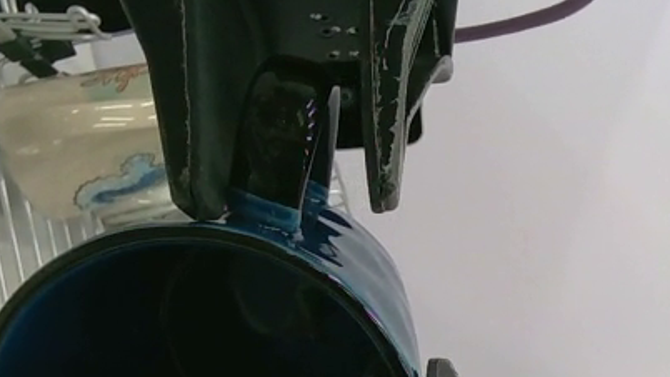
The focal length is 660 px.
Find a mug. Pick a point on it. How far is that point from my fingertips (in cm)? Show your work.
Where the fingertips would meet: pixel (415, 374), depth ~ 14.9 cm
Mug: pixel (77, 137), depth ~ 40.3 cm
Ahead = object depth - fingertip depth = 40.3 - 14.9 = 25.4 cm
Right of the fingertips ~ -21.7 cm
Down from the fingertips ~ -11.2 cm
Distance = sqrt(ahead**2 + right**2 + down**2) = sqrt(25.4**2 + (-21.7)**2 + (-11.2)**2) = 35.2 cm
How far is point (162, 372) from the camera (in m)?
0.19
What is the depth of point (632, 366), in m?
0.73
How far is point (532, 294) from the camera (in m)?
0.73
